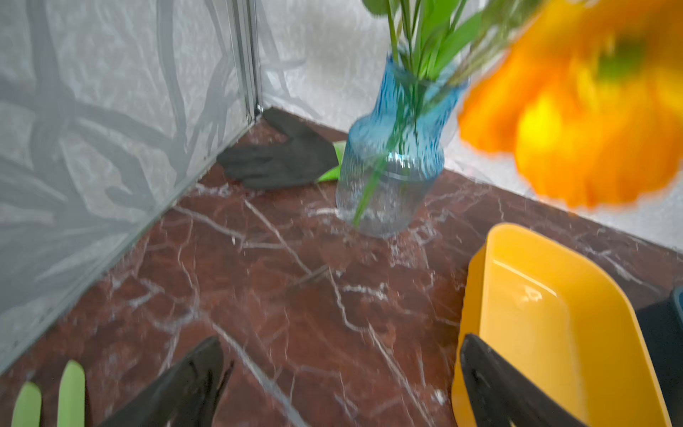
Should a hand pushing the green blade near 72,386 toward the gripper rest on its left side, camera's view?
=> yes
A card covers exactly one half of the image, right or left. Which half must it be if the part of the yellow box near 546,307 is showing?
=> left
